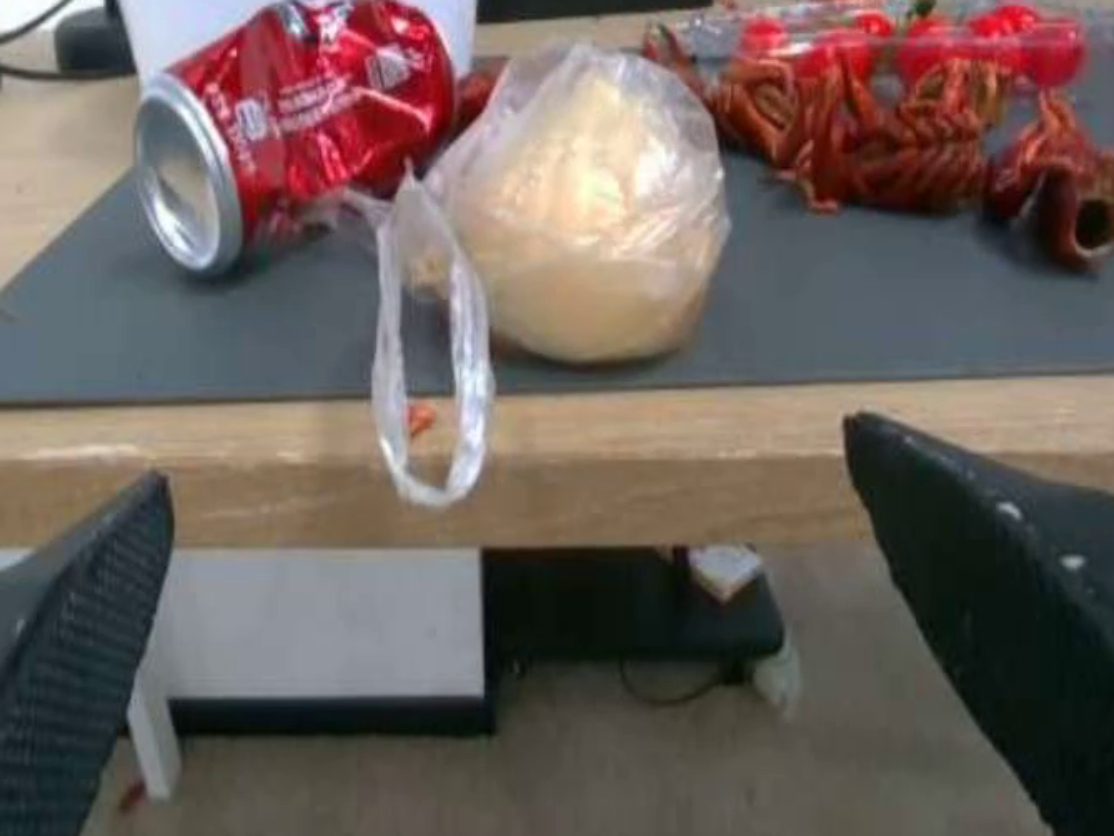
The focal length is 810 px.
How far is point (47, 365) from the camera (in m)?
0.275
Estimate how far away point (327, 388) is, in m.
0.251
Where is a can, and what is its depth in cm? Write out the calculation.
Location: (312, 104)
Edge pixels: (139, 188), (445, 45)
Apparent size = √((445 - 139)² + (188 - 45)²) = 338 px
Actual size ≈ 14.3 cm
Distance from the camera = focal length · actual size / apparent size = 810 · 14.3 / 338 = 34.3 cm
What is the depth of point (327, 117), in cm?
32.3
